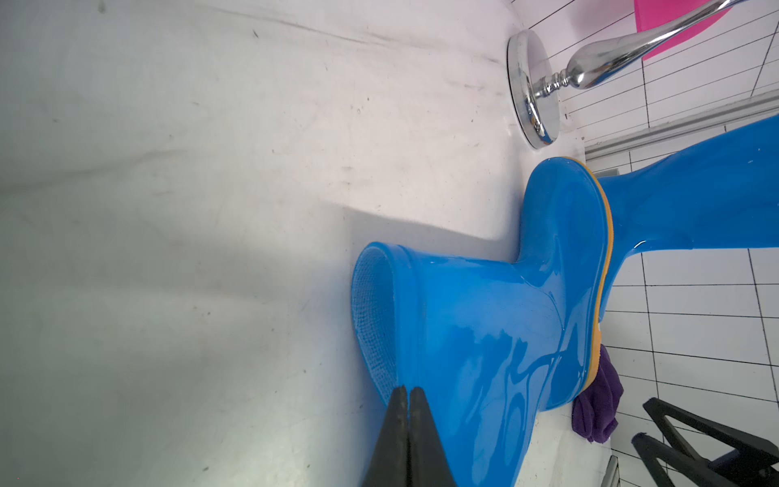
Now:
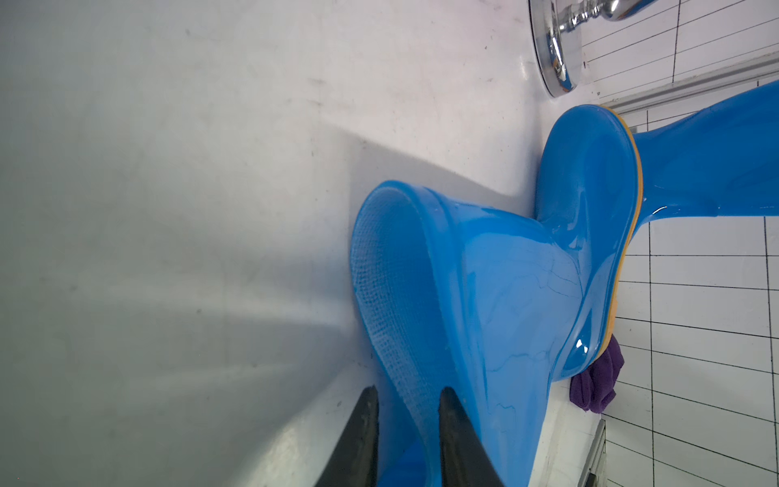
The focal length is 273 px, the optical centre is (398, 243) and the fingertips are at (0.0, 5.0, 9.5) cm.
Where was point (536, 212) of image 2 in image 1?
[519, 251]
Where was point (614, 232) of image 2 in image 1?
[589, 269]
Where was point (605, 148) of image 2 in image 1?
[574, 195]
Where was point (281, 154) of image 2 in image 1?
[313, 225]
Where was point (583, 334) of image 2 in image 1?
[568, 364]
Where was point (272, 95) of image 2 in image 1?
[319, 181]
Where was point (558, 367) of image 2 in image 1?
[544, 396]
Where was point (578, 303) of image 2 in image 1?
[558, 335]
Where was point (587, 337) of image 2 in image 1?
[573, 366]
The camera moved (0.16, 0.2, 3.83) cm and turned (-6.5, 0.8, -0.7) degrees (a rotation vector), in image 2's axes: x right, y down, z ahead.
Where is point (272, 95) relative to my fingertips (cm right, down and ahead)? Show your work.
Same point in image 1: (319, 181)
Lens distortion: small
Corrected for the turn = (319, 181) rotated by (6.5, -0.8, 0.7) degrees = (313, 146)
Disparity in y = 146 - 95 = 51 px
Pixels from centre = 146 - 243 = -97 px
Depth = (focal length * move down - pixels from centre * move ahead) / disparity = (273 * 0.2 - (-97) * 3.83) / 51 = (54.6 - (-371.51)) / 51 = 426.11 / 51 = 8.4 cm
Right of the camera ≈ -3.9 cm
Down from the camera ≈ -4.3 cm
Offset = (right, down, depth) - fingertips = (-3.9, -4.3, 8.4) - (0.0, 5.0, 9.5) = (-3.9, -9.3, -1.1) cm
Would closing now pinch that exact spot? no
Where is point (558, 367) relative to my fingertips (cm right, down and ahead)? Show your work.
Same point in image 1: (544, 396)
Lens distortion: small, but non-square pixels can throw off triangulation
Depth by eye ≈ 20.7 cm
Right of the camera ≈ 12.1 cm
Down from the camera ≈ 8.8 cm
Offset = (right, down, depth) - fingertips = (12.1, 8.8, 20.7) - (0.0, 5.0, 9.5) = (12.1, 3.8, 11.2) cm
Would closing now pinch that exact spot? no
